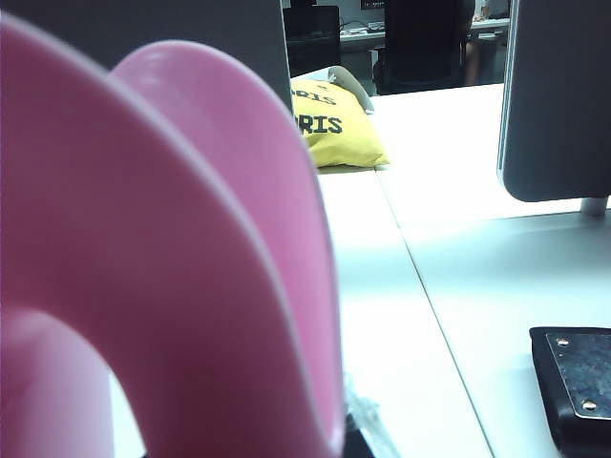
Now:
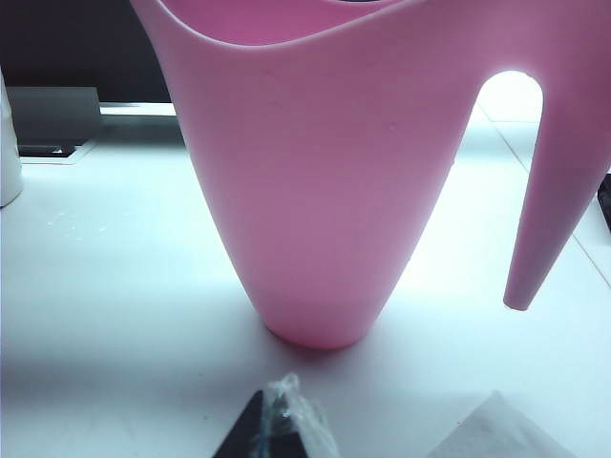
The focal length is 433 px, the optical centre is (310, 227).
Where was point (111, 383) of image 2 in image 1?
out of view
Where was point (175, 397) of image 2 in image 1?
out of view
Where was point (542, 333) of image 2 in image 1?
out of view
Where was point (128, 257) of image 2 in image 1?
out of view
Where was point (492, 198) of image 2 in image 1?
[378, 379]
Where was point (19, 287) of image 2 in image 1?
out of view
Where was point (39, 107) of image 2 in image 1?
out of view
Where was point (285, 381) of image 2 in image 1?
out of view
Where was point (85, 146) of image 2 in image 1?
out of view
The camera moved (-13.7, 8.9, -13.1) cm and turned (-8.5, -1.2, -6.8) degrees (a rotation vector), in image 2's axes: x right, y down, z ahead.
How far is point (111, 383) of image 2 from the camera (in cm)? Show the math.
Same point in image 1: out of view, so can't triangulate
Depth ≈ 25.3 cm
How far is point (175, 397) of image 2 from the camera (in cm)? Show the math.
Same point in image 1: out of view, so can't triangulate
Depth ≈ 24.5 cm
